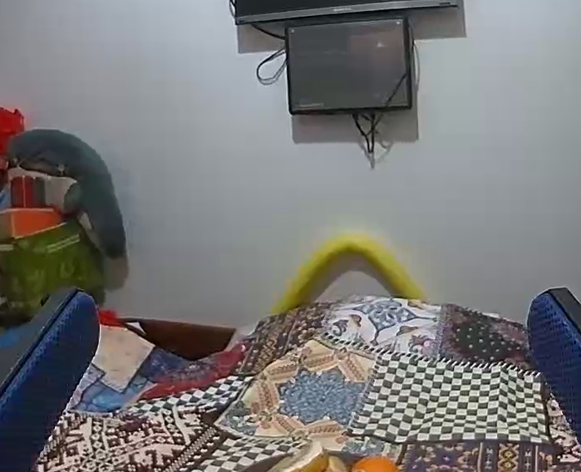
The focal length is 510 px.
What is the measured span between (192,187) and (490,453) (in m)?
1.475

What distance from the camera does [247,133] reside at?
173.5cm

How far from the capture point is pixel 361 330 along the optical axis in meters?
0.859

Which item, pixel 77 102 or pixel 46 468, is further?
pixel 77 102

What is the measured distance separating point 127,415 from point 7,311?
3.929 feet

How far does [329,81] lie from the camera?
1539 mm

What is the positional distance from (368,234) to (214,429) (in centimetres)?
115.0

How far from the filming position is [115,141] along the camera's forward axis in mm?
1882

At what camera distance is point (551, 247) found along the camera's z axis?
61.10 inches

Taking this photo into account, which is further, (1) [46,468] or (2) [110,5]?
(2) [110,5]

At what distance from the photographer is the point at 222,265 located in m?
1.880

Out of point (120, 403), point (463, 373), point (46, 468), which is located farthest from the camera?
point (120, 403)

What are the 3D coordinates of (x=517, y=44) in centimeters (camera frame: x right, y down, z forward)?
(71.2, -57.9, 141.5)

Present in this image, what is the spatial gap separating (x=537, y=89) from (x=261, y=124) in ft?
3.024

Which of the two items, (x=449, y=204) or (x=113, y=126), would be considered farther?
(x=113, y=126)

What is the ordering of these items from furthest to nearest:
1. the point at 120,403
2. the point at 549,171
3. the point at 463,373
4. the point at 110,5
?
the point at 110,5
the point at 549,171
the point at 120,403
the point at 463,373

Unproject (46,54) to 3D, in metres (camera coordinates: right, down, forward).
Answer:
(-1.038, -0.723, 1.890)

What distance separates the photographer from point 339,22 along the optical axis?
4.877 feet

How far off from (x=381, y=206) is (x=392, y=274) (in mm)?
233

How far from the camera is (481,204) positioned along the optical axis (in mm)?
1581

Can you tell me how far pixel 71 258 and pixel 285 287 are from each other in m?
0.803

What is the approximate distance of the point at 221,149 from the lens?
5.819 feet

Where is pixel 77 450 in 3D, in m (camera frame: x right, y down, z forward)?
(-0.260, 0.274, 0.561)
